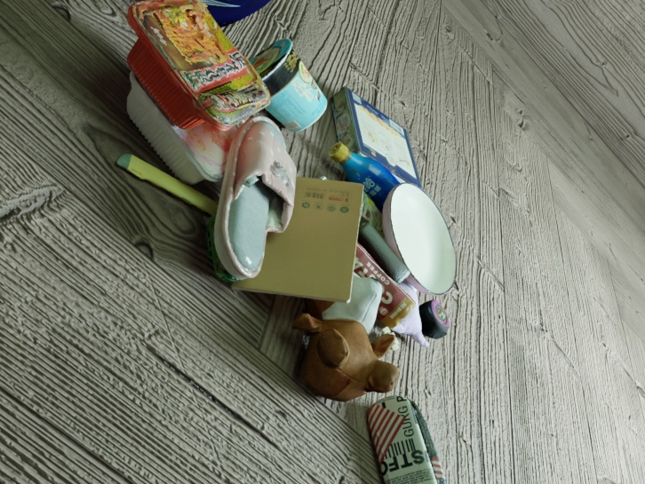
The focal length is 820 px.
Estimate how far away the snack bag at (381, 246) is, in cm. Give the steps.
Opposite edges: (363, 194), (405, 281)
Physical span ≈ 15.7 cm
Span in the image = sqrt((405 - 363)^2 + (281 - 194)^2) = 97 px
Depth = focal length * physical span / span in the image = 820 * 15.7 / 97 = 132.7 cm
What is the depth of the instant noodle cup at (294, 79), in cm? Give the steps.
Opposite edges: (263, 49), (310, 126)
Physical span ≈ 14.3 cm
Span in the image = sqrt((310 - 263)^2 + (126 - 49)^2) = 90 px
Depth = focal length * physical span / span in the image = 820 * 14.3 / 90 = 130.3 cm
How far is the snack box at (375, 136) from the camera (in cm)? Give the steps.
Opposite edges: (334, 94), (420, 186)
Physical span ≈ 23.1 cm
Span in the image = sqrt((420 - 334)^2 + (186 - 94)^2) = 126 px
Depth = focal length * physical span / span in the image = 820 * 23.1 / 126 = 150.3 cm
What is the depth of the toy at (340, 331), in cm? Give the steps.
Opposite edges: (353, 275), (352, 399)
Physical span ≈ 15.8 cm
Span in the image = sqrt((353 - 352)^2 + (399 - 275)^2) = 124 px
Depth = focal length * physical span / span in the image = 820 * 15.8 / 124 = 104.5 cm
